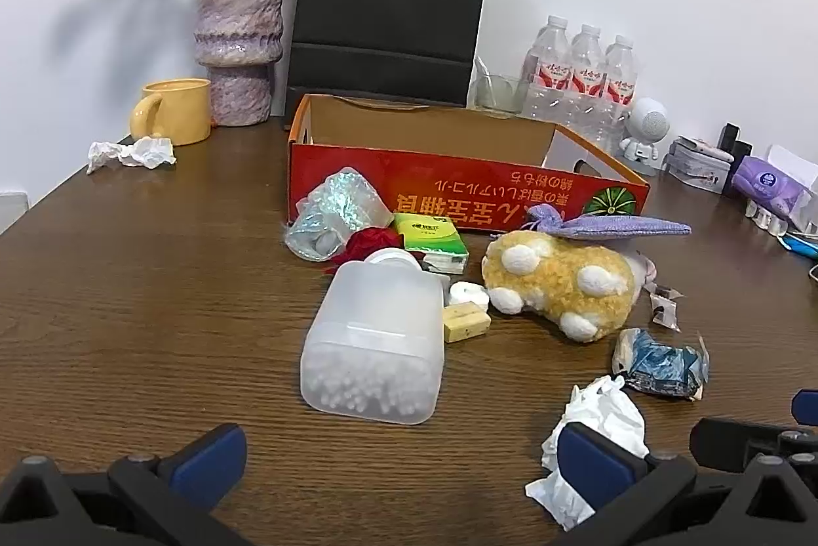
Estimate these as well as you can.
(1) The translucent plastic bottle @ x=376, y=340 less wide than 4.2 centimetres? Answer yes or no.
Solution: no
(2) The yellow plush toy @ x=562, y=279 less wide than 2 centimetres? Answer yes or no.
Solution: no
(3) Distance of the red cardboard box @ x=458, y=191 relative to the crumpled white tissue @ x=605, y=407? Answer in centimetres.
Solution: approximately 23.9 centimetres
(4) What's the camera's distance to the black paper bag @ x=389, y=8? Answer in centimetres.
Solution: approximately 58.3 centimetres
(5) Of the crumpled white tissue @ x=605, y=407 and the green tissue pack @ x=428, y=237, which has the smaller depth?
Solution: the crumpled white tissue
